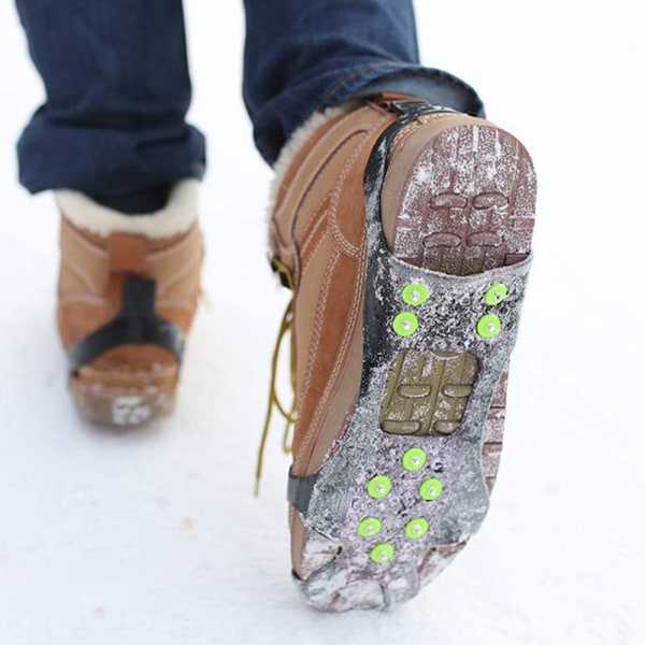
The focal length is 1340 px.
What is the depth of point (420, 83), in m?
0.795
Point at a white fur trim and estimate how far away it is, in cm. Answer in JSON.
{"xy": [132, 223], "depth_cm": 94.5}
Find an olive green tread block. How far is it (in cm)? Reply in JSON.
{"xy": [427, 392], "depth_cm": 69.6}
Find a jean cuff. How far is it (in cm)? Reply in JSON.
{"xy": [407, 85], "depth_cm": 79.6}
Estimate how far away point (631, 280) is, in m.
1.257
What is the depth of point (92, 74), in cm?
91.1
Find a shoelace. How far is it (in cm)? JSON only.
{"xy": [272, 387], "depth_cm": 83.8}
